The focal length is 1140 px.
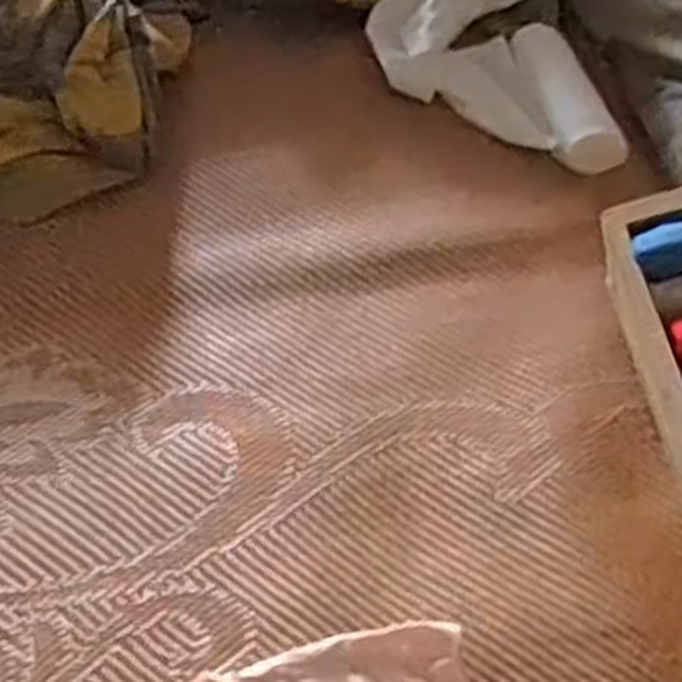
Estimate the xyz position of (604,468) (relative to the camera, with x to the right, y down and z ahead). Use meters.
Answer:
(0.149, 0.071, 0.658)

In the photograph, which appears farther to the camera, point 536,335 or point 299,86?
point 299,86

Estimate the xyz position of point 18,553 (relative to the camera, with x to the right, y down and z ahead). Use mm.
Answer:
(-167, 110, 595)

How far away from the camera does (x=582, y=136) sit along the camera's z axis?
810 millimetres

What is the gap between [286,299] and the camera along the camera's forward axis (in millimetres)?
736

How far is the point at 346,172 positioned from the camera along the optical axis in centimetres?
81.7

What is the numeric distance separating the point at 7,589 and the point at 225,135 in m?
0.375

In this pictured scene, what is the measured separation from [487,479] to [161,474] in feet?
0.600

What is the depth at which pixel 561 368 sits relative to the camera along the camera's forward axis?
2.311ft

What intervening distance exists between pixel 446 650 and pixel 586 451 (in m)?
0.159

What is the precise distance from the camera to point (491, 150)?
830mm

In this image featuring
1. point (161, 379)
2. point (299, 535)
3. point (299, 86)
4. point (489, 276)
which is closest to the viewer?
point (299, 535)

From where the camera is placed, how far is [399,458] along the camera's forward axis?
2.157 ft

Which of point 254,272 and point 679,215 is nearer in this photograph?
point 679,215

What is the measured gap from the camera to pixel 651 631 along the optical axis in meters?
0.601

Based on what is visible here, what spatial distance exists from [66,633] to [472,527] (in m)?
0.221

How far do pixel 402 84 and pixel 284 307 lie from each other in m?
0.235

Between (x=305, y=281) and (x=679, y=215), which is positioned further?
(x=305, y=281)

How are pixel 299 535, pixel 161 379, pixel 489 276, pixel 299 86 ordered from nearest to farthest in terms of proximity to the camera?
pixel 299 535
pixel 161 379
pixel 489 276
pixel 299 86

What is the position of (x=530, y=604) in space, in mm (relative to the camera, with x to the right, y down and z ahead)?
(98, 136, 605)

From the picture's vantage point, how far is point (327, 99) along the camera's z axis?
2.796 ft

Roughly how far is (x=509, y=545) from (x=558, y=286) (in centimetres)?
19.5

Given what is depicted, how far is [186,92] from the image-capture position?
82.7 cm
